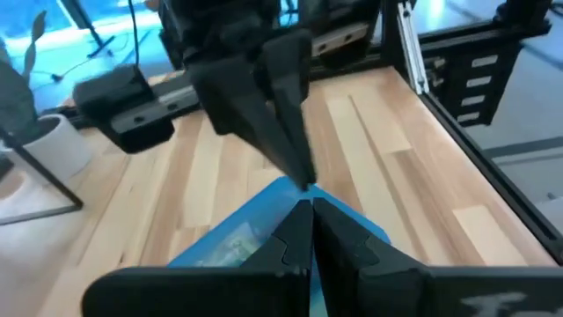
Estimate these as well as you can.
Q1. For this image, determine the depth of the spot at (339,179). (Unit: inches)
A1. 13.9

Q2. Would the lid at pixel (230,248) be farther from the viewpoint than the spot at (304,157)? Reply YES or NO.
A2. YES

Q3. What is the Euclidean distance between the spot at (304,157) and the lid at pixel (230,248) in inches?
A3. 6.8

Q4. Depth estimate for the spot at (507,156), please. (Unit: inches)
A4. 57.0

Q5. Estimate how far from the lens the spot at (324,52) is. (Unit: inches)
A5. 7.9

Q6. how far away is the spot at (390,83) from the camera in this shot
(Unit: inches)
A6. 19.6

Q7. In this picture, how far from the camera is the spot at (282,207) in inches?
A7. 10.9

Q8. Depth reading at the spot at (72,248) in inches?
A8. 13.7

